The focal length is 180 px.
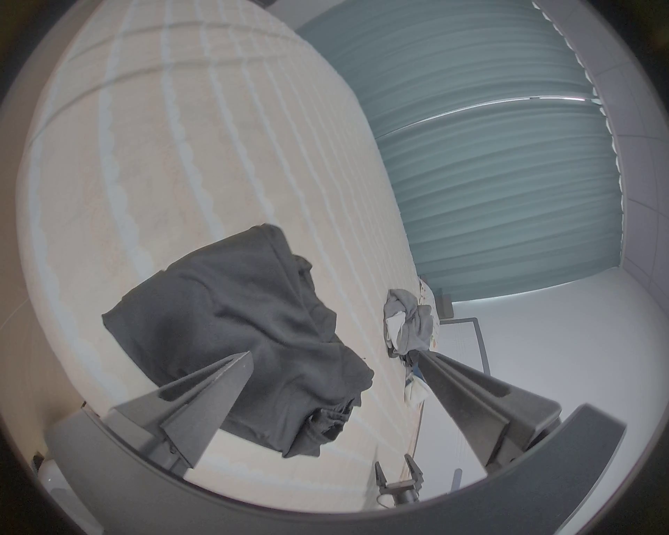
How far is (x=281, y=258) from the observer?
0.640 ft

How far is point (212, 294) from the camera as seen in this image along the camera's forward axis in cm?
12.4

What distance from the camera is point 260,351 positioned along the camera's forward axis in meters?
0.15

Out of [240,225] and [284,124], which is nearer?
[240,225]

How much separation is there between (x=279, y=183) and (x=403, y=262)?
831 mm

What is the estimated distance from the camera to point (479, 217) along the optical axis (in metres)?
1.21

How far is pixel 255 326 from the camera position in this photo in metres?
0.15

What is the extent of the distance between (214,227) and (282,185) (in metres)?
0.13

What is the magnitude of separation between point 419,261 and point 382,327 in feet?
4.46

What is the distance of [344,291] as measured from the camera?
346 millimetres

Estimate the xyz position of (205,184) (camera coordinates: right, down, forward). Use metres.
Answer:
(-0.130, -0.084, 0.149)

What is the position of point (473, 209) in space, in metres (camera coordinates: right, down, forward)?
(1.138, -0.477, 1.217)

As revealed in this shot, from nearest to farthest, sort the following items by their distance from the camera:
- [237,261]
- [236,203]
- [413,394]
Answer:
[237,261] < [236,203] < [413,394]

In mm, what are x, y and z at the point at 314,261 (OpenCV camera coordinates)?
(-30, -10, 283)

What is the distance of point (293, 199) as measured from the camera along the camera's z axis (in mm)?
264

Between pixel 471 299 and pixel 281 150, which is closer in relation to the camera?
pixel 281 150

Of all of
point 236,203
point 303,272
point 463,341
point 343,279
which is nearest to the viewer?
point 236,203

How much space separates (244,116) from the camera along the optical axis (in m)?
0.20

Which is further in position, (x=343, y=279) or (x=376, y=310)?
(x=376, y=310)

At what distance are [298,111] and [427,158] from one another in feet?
4.40

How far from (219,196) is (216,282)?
95 millimetres

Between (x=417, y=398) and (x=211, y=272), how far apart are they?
2.684 feet

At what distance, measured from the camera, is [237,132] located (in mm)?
185
